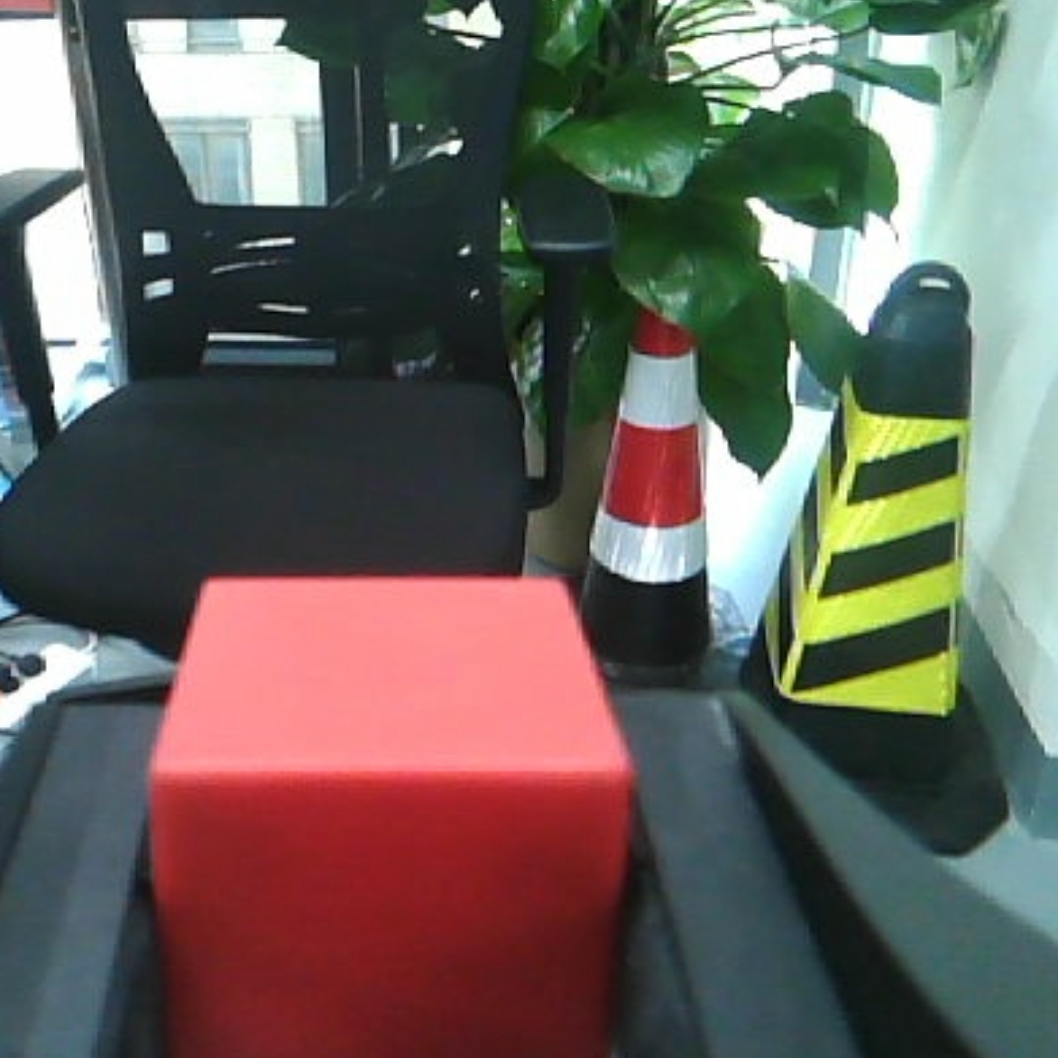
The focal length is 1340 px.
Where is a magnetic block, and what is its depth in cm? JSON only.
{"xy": [399, 786], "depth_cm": 8.2}
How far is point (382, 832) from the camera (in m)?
0.08
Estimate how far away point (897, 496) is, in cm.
132.7
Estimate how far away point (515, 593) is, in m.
0.10
